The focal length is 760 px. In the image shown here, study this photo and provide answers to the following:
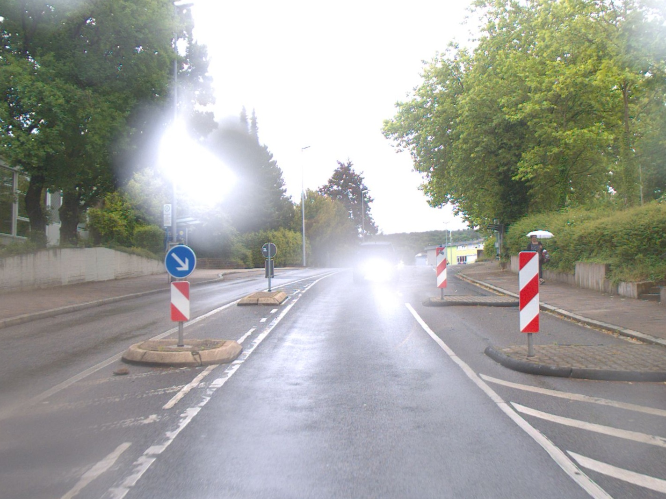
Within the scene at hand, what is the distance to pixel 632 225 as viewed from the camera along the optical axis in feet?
64.5

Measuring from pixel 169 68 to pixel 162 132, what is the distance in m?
9.52

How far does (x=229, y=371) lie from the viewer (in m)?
9.20

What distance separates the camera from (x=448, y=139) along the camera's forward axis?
42.1 metres

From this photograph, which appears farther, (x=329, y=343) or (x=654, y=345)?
(x=329, y=343)

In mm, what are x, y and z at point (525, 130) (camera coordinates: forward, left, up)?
(37158, -9519, 5636)

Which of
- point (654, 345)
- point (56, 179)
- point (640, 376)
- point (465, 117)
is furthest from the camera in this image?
point (465, 117)

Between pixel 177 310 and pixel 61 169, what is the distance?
1838cm

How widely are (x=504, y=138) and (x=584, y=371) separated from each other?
95.4ft

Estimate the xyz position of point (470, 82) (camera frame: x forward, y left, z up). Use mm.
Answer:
(36667, -6716, 7769)

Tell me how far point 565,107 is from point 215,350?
3097 cm

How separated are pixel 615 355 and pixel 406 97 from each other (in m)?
33.6

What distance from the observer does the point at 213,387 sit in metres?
8.12

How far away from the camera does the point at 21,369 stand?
30.5 feet

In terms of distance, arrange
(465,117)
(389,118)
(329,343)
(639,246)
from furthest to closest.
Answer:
(389,118) → (465,117) → (639,246) → (329,343)

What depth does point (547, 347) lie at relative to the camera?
9682 mm

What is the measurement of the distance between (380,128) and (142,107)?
22.0m

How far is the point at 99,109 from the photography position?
23906 millimetres

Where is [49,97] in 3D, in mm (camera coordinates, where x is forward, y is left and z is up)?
(22335, 8340, 4267)

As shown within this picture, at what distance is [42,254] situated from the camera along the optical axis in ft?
81.7

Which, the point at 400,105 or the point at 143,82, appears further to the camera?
the point at 400,105

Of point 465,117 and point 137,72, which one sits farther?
point 465,117

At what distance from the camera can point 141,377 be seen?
380 inches
